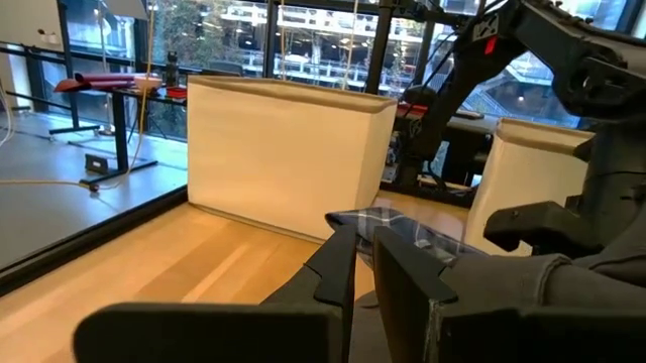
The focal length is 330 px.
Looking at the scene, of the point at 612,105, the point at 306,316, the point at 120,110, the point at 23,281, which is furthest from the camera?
the point at 120,110

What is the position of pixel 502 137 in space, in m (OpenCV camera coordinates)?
(0.199, -0.053, 0.366)

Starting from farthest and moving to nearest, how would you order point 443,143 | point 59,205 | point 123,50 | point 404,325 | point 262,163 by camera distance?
point 123,50
point 59,205
point 443,143
point 262,163
point 404,325

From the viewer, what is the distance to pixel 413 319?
0.217 ft

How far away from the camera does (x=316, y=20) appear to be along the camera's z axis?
3079 mm

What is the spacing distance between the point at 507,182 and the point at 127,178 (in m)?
3.107

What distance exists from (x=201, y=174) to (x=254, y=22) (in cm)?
312.5

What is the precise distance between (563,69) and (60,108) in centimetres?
479.9

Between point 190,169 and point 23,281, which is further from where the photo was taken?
point 190,169

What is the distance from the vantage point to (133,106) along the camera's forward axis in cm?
276.1

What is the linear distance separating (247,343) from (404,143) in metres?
0.723

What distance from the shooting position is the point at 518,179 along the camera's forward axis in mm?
361

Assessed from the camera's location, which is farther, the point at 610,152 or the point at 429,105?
the point at 429,105

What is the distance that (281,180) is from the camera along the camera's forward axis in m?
0.497

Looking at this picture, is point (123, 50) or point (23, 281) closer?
point (23, 281)

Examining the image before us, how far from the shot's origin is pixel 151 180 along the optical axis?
2.846m

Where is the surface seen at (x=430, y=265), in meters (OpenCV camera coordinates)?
(0.024, 0.019, 0.074)

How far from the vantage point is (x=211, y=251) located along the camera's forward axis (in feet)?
1.414

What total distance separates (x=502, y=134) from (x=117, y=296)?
446mm

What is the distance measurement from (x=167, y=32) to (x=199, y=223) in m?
3.567

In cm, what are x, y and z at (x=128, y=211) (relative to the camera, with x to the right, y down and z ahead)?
(-27.9, 3.8, 46.0)

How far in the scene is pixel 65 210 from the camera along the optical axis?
2.175 meters

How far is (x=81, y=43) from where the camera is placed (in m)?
3.389
